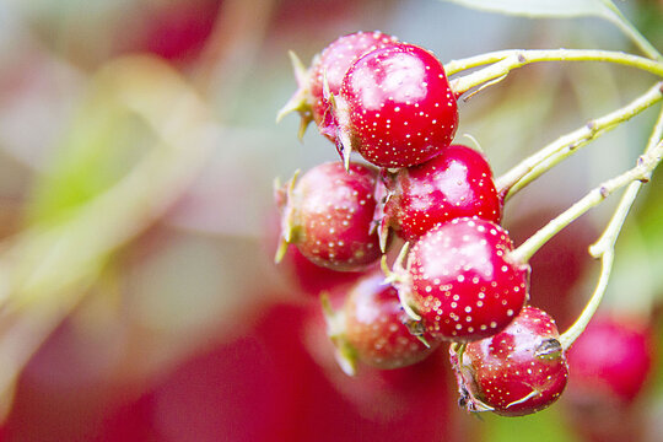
**Question:** Hey, how wide's the cluster of red berry at (420,216)? Answer in centimeters. Number only.
**Answer:** 1.9

**Question:** need width of the ripe red fruit at (463,280)
Answer in centimeters. Number only.
**Answer:** 1.0

**Question:** For my lab report, what is the width of the fruit stem at (589,203)? Answer in centimeters. Number only.
**Answer:** 0.1

